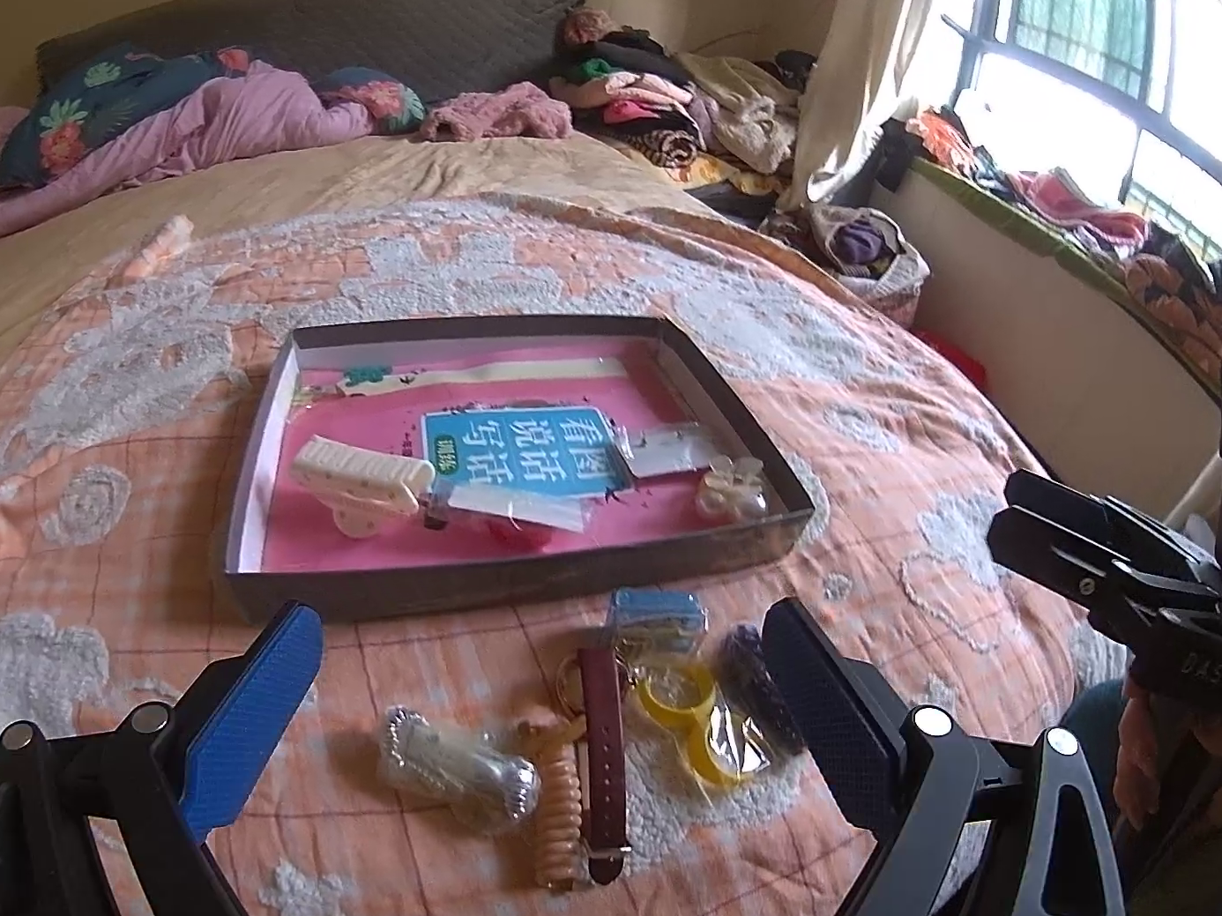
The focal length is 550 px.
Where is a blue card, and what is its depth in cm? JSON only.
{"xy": [551, 450], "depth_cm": 34.1}
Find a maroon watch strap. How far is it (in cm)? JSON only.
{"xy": [606, 808], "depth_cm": 17.0}
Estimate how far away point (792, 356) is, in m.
0.495
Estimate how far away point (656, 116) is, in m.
1.416
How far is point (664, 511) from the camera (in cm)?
31.3
